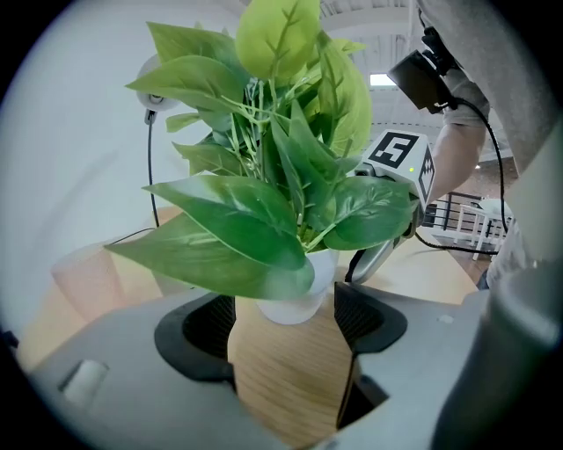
distance camera the surface at [295, 268]
Use mm.
86 mm
Depth-wise, the surface at [369, 264] or the surface at [365, 171]: which comes first?
the surface at [369, 264]
Hey, which is nearer the camera, the surface at [181, 178] or the surface at [355, 207]?
the surface at [355, 207]
What depth does the camera see the surface at [249, 309] at, in mm?
132 mm
